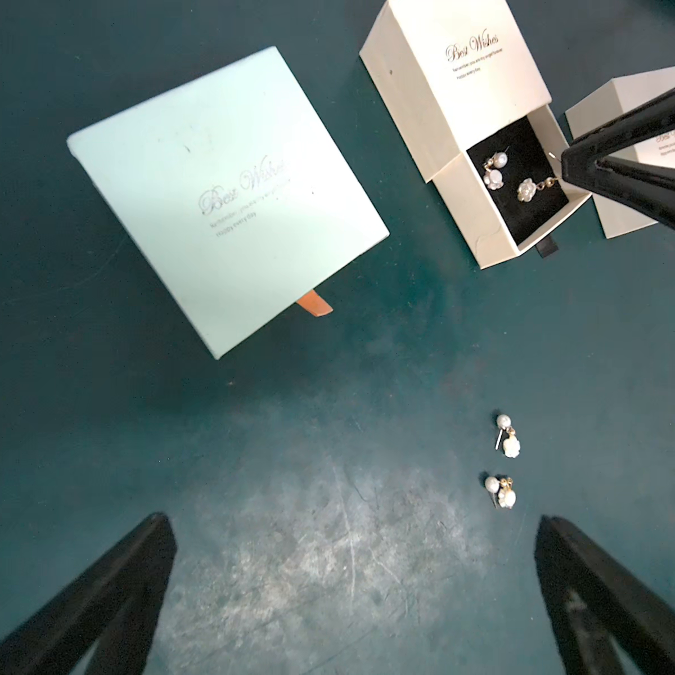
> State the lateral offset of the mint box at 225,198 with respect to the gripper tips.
I'd say 51 mm left.
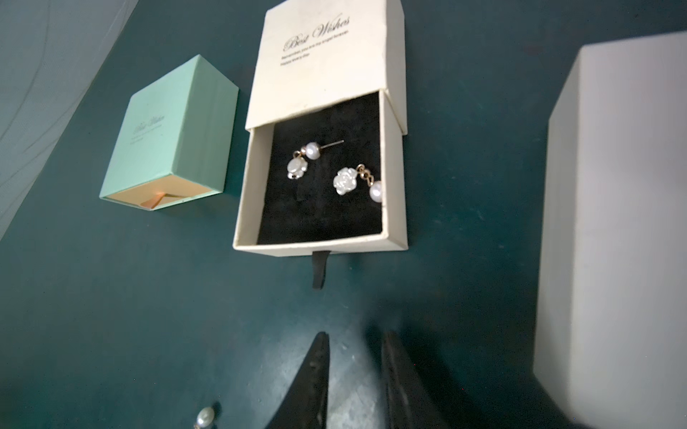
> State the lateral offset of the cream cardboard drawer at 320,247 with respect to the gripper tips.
I'd say 12 mm left.
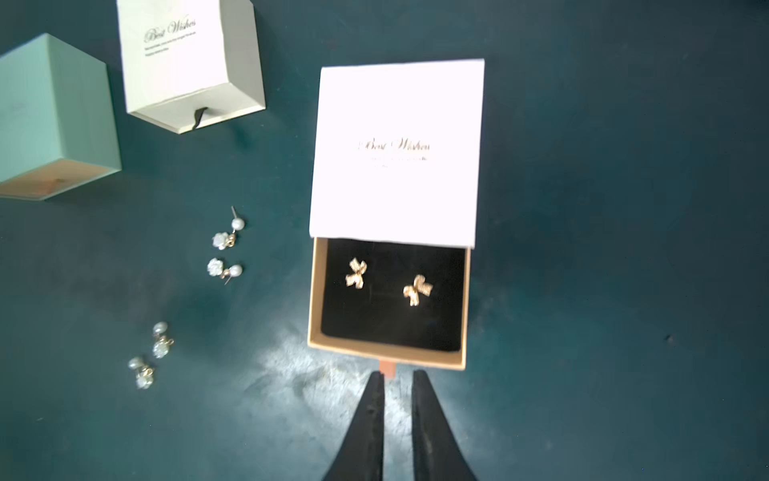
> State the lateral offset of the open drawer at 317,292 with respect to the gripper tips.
I'd say 44 mm left.
